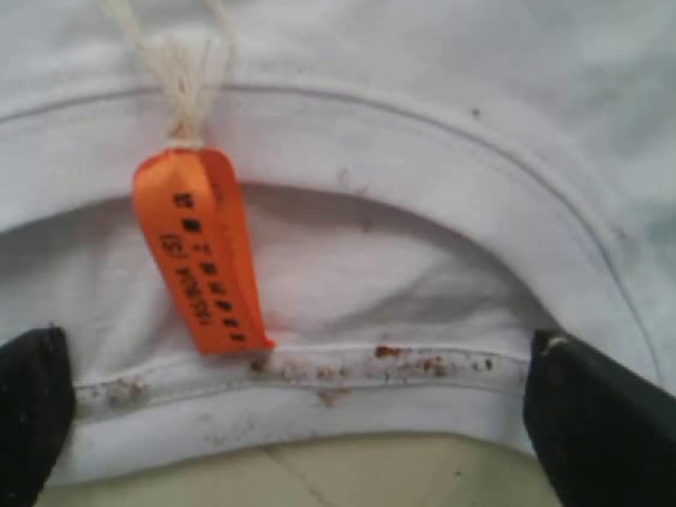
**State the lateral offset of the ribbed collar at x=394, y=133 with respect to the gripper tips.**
Right: 0.7in

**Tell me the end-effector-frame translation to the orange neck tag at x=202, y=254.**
Left: 0.7in, then up: 1.2in, then back: 0.3in

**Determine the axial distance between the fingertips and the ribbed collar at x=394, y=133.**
About 0.5in

